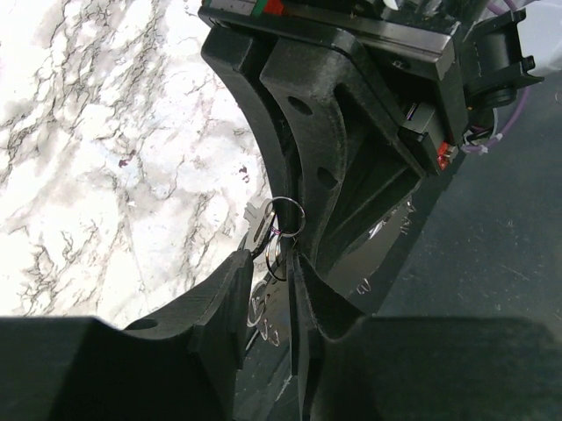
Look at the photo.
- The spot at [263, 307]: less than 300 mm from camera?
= Yes.
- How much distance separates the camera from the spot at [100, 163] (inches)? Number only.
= 14.9
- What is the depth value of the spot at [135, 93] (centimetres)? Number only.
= 38.8
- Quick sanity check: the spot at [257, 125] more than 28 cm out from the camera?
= No.
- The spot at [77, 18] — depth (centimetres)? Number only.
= 37.5
